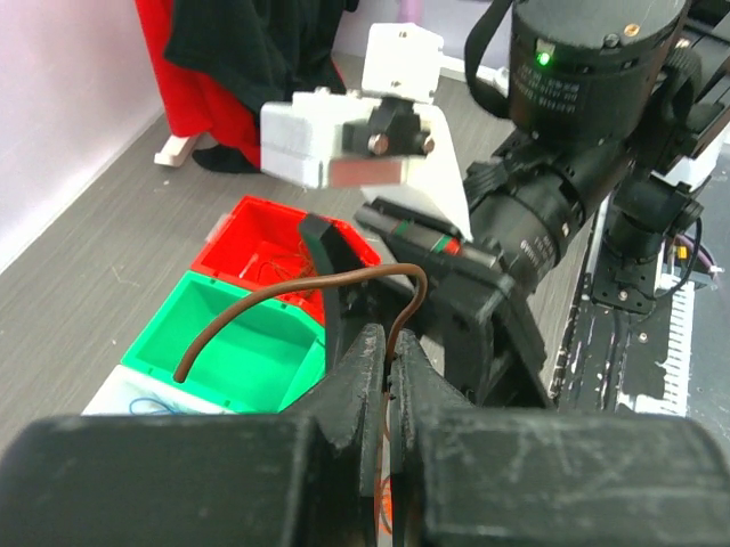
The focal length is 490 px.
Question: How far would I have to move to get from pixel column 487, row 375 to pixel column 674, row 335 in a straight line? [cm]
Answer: approx 49.3 cm

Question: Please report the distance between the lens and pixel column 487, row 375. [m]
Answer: The camera is 0.170 m from pixel column 487, row 375.

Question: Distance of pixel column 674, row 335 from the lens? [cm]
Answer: I'd estimate 54.7 cm.

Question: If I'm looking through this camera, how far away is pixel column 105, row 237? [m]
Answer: About 0.695 m.

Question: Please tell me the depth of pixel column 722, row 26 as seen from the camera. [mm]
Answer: 221 mm.

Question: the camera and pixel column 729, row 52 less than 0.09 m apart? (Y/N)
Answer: N

